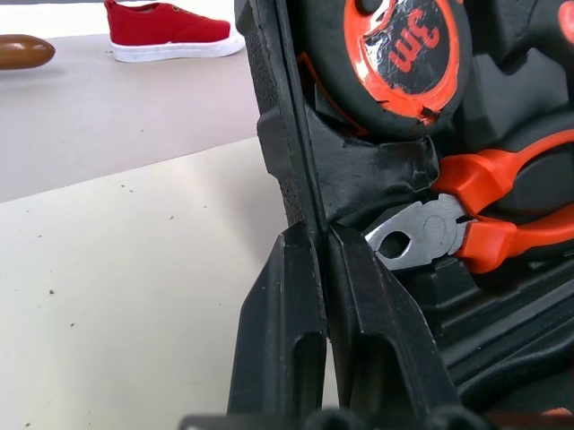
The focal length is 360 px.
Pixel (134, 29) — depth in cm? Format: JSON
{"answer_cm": 38.5}
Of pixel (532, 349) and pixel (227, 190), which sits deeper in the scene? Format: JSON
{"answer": "pixel (227, 190)"}
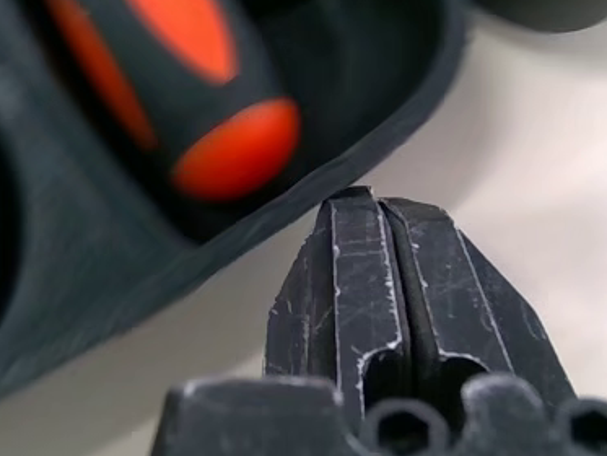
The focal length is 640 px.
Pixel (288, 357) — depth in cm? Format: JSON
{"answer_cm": 7.0}
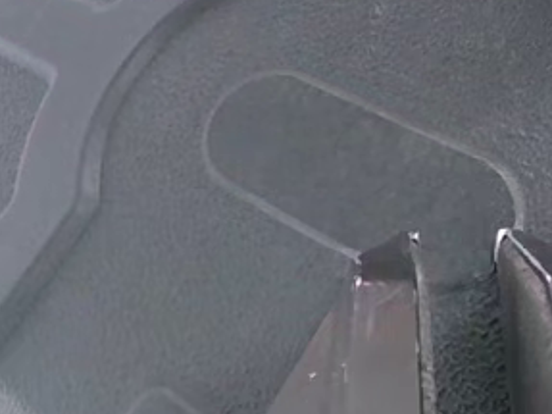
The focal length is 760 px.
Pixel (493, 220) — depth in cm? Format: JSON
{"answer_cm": 11.5}
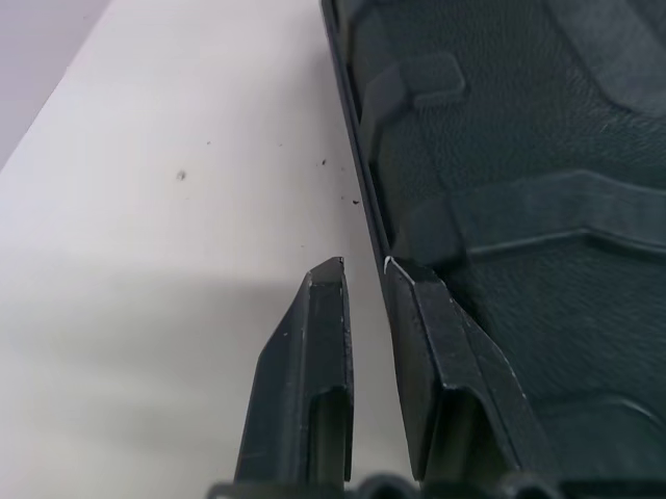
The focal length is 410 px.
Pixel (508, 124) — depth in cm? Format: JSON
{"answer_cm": 11.0}
